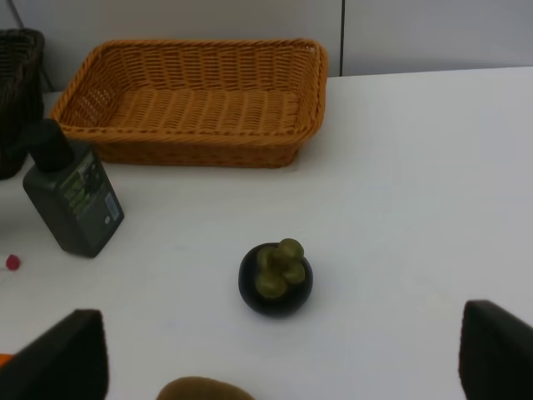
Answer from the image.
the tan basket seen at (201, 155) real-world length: 32.0 cm.
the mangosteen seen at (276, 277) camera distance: 40.4 cm.
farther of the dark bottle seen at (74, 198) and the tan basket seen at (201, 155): The tan basket.
